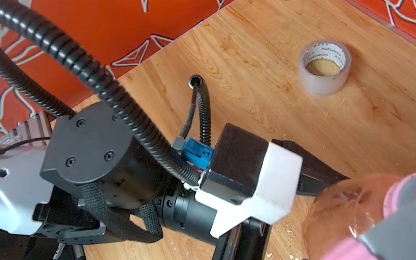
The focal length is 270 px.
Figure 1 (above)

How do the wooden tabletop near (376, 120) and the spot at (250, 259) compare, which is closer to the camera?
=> The spot at (250, 259).
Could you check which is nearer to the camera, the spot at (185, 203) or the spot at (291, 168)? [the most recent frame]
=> The spot at (291, 168).
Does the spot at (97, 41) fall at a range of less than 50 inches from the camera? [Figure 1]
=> Yes.
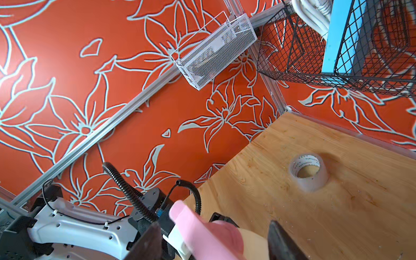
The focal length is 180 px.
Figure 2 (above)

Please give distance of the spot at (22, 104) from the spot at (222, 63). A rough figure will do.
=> 25 inches.
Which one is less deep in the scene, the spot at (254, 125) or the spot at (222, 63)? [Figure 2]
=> The spot at (222, 63).
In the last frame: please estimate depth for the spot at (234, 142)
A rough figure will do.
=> 33 inches.
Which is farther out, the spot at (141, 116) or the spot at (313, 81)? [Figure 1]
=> The spot at (313, 81).
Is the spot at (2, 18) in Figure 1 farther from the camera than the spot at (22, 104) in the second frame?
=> No.
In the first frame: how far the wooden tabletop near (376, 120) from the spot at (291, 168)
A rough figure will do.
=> 16 inches.
